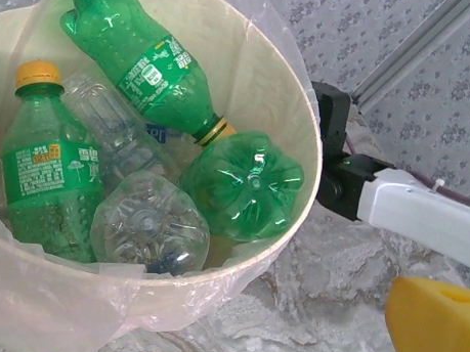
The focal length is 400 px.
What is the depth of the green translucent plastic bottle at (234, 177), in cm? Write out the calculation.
Actual size ~ 6.1 cm
Edges: (205, 149), (286, 229)
Size in the image = sqrt((286 - 205)**2 + (229 - 149)**2) = 114 px
Distance from the camera = focal length * actual size / size in the image = 400 * 6.1 / 114 = 21.4 cm
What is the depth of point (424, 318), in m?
0.079
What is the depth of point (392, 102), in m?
0.892
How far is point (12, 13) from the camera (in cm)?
30.8
